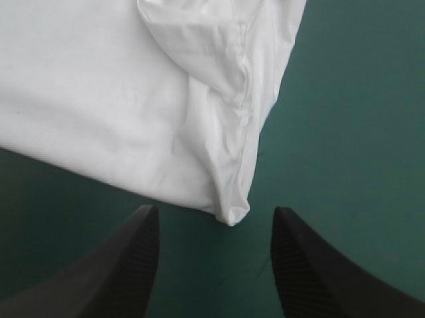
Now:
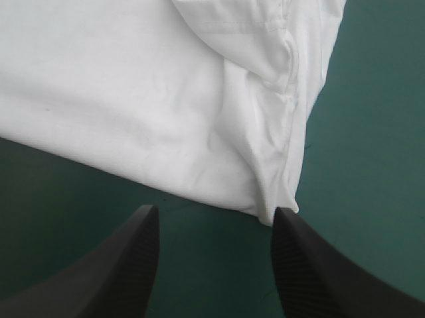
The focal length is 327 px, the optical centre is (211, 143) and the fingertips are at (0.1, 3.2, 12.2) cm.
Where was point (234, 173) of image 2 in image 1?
[194, 176]
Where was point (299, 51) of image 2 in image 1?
[254, 73]
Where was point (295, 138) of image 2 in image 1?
[248, 148]
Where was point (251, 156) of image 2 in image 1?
[209, 162]
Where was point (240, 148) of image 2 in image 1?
[200, 155]
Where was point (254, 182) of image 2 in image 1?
[211, 185]
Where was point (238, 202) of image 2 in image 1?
[197, 201]
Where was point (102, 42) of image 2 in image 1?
[75, 51]
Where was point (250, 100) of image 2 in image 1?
[210, 113]
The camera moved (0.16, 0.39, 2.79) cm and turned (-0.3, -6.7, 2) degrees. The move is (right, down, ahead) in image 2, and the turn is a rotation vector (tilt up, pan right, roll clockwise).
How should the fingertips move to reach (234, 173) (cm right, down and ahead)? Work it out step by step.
In image 1: (194, 176)
Lens distortion: small
Without the rotation = (194, 176) rotated by (0.3, 6.7, -2) degrees = (233, 174)
Shift in x = 233 - 234 = -1 px, too small to triangulate
Estimated depth ≈ 22.1 cm
Right of the camera = (x - centre x) · depth / focal length = (234 - 211) · 22.1 / 327 = 1.6 cm
Down from the camera = (y - centre y) · depth / focal length = (173 - 143) · 22.1 / 327 = 2.0 cm
From the fingertips = (right, down, depth) - fingertips = (1.6, 2.0, 22.1) - (0.1, 3.2, 12.2) = (1.5, -1.2, 9.9) cm
Between the fingers? no
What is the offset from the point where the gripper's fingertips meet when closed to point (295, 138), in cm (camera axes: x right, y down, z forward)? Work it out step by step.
In image 1: (248, 148)
Lens distortion: small
Without the rotation = (248, 148) rotated by (0.3, 6.7, -2) degrees = (288, 144)
Shift in x = 288 - 295 = -7 px, too small to triangulate
Estimated depth ≈ 22.1 cm
Right of the camera = (x - centre x) · depth / focal length = (295 - 211) · 22.1 / 327 = 5.7 cm
Down from the camera = (y - centre y) · depth / focal length = (138 - 143) · 22.1 / 327 = -0.3 cm
From the fingertips = (right, down, depth) - fingertips = (5.7, -0.3, 22.1) - (0.1, 3.2, 12.2) = (5.6, -3.5, 9.9) cm
Between the fingers? no
